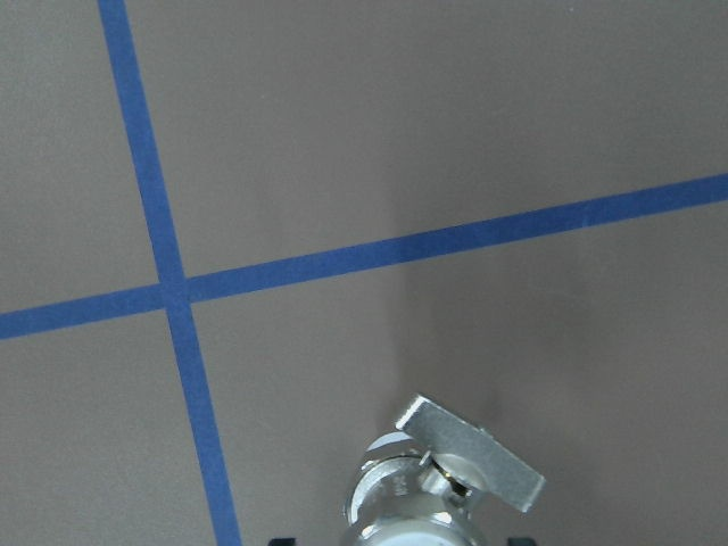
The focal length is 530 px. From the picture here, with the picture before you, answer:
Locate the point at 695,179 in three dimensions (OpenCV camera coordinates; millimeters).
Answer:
(127, -37, 201)

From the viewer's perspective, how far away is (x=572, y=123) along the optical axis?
20.0 cm

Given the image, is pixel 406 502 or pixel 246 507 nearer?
pixel 406 502

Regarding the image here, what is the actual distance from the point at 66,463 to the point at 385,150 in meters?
0.179

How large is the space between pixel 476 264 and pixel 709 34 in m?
0.122

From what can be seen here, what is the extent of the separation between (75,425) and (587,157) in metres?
0.228

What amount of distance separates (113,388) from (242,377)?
0.052m

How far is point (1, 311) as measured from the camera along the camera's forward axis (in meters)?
0.209

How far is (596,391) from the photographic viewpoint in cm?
20.8

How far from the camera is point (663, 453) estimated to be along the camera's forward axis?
209 mm

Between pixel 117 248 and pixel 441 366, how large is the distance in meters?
0.135

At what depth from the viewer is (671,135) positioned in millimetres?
200

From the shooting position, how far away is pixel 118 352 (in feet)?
0.688

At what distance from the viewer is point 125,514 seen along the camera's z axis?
215mm

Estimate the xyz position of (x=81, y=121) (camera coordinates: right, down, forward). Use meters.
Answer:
(-0.109, -0.059, 0.203)

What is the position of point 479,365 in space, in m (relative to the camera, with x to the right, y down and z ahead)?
(0.045, 0.036, 0.208)

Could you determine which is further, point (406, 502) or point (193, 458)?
point (193, 458)

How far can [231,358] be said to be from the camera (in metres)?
0.209

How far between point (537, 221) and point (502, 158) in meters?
0.028

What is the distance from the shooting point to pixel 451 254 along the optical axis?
20.5cm

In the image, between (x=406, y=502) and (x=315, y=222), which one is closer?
(x=406, y=502)
